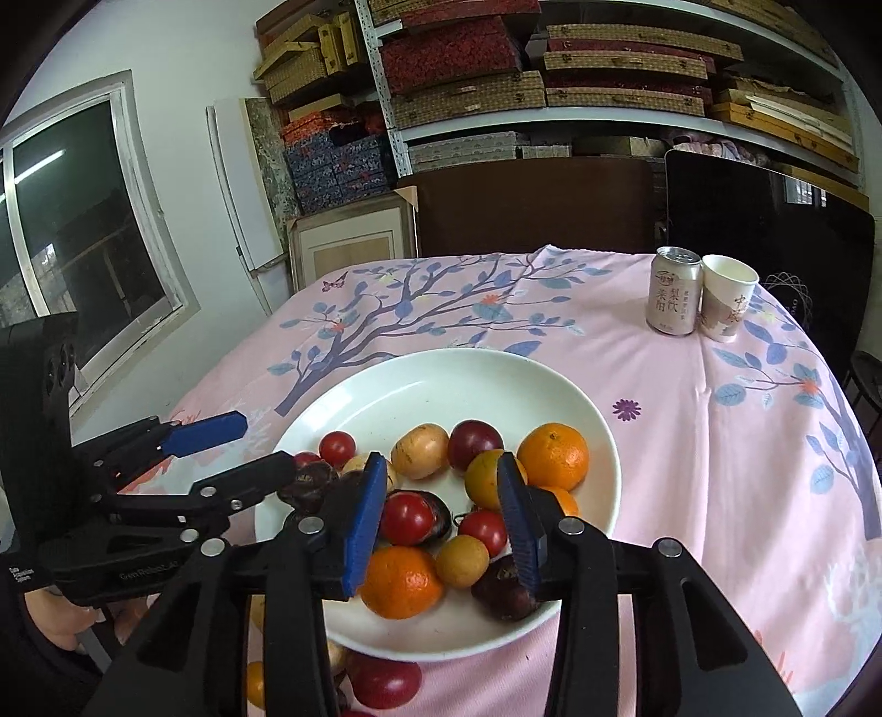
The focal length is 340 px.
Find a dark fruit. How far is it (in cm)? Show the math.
Pixel: (473, 437)
Edges: (447, 456), (493, 427)
Apparent size = √((493 − 447)² + (456 − 427)²) = 54 px
Real size ≈ 3.6 cm
Depth = focal length × real size / apparent size = 340 × 3.6 / 54 = 22.7 cm
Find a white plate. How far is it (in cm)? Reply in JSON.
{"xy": [445, 386], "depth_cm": 31.1}
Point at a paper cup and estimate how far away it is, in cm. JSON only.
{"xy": [727, 279], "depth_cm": 25.0}
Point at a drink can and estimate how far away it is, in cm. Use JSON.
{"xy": [675, 277], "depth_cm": 28.9}
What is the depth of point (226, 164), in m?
1.007
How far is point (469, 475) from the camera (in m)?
0.196
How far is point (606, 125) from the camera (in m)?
0.837
